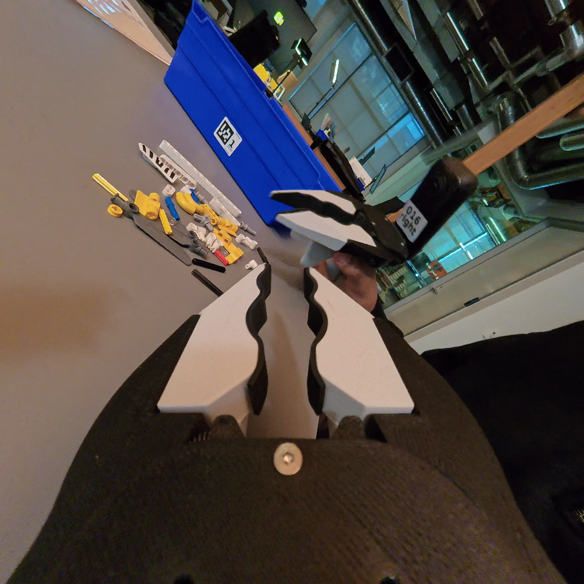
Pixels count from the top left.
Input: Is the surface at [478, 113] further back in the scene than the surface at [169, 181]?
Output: yes
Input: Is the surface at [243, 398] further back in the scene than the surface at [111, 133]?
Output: no
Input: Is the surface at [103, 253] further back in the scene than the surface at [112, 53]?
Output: no
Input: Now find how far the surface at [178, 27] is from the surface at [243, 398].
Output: Best guess: 271.5 centimeters.
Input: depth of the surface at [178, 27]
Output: Somewhere near 177.7 centimeters.
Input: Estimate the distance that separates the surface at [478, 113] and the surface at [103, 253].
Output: Around 508.2 centimeters, point to point.
